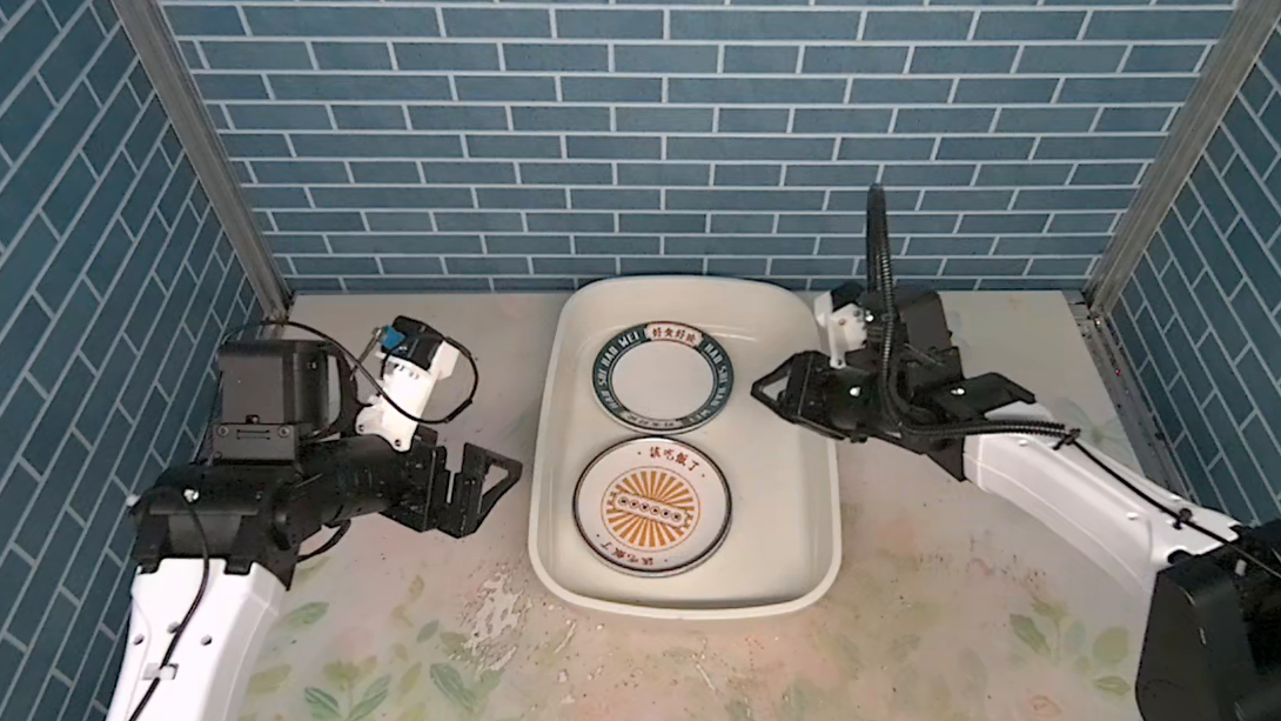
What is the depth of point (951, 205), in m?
1.159
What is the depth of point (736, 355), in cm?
114.0
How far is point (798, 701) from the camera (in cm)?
87.5
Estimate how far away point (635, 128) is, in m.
1.067
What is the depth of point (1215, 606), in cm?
46.2
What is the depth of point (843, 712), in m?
0.870
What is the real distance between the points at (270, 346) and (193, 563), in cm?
14.1
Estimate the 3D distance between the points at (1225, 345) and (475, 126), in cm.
93.2
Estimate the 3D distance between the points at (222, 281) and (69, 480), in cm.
38.3
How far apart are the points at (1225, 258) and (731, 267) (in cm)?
60.5
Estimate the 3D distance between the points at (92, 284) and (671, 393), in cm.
63.8
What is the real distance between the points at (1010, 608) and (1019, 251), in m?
0.531
